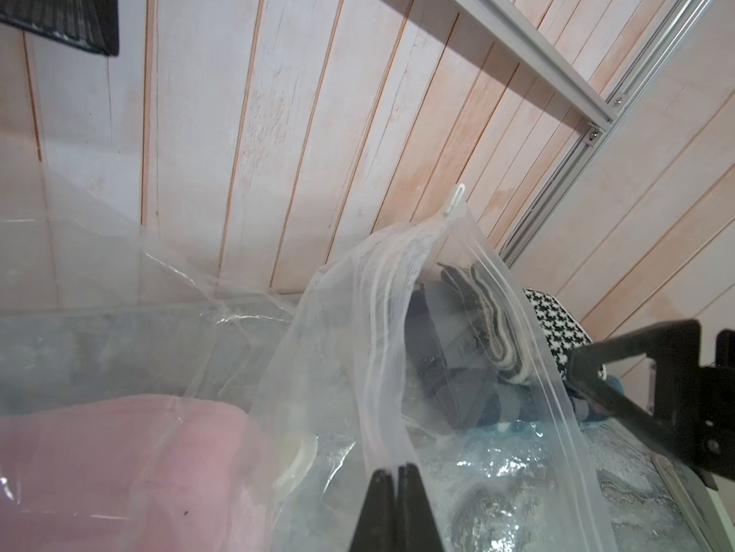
### Estimate the distance from the camera to the surface at (469, 8).
32.8 centimeters

### depth check: the surface at (288, 44) vs the surface at (489, 151), which is farther
the surface at (489, 151)

### So which is further, the surface at (665, 41) or the surface at (310, 175)?
the surface at (665, 41)

### Checking: how far is the surface at (669, 537) from my camera right now?
38.6 centimeters

### How far does the surface at (509, 78) lie from the point of view of this shot?
46.0 centimeters

